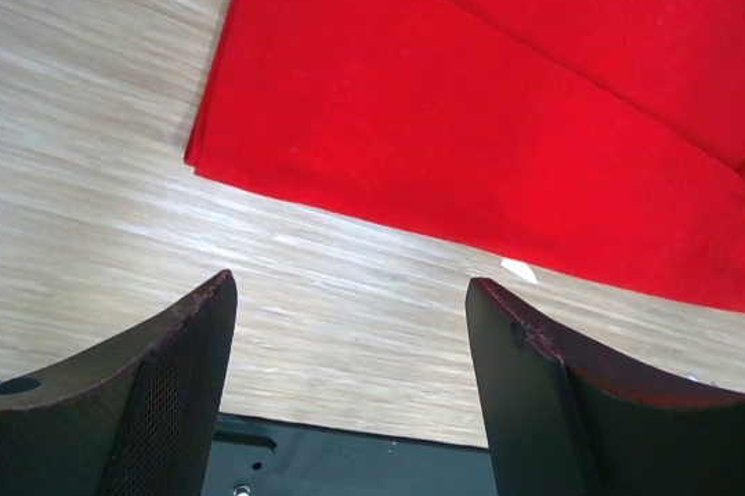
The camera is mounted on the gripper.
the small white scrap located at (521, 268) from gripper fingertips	23.9 cm.
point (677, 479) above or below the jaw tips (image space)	Below.
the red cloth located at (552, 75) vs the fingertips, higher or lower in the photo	Higher.
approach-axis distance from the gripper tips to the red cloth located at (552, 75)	18.4 cm.
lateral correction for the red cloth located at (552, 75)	Right.
